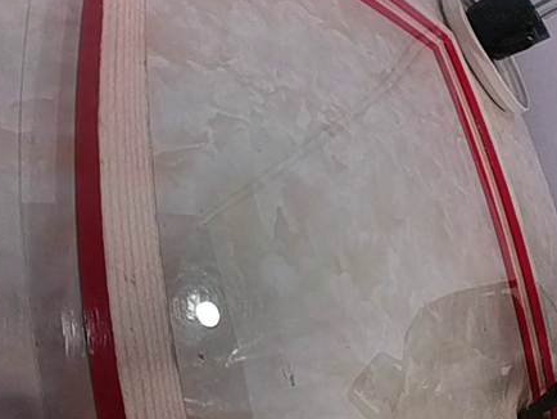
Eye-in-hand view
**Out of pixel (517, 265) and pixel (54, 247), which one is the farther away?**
pixel (517, 265)

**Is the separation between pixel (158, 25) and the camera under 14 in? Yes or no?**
yes

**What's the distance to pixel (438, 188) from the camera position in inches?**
11.1

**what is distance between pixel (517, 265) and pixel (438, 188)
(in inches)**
5.3

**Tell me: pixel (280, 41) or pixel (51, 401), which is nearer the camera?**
pixel (51, 401)

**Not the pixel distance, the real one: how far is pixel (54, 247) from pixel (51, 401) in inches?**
1.6

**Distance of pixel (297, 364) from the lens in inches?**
6.0

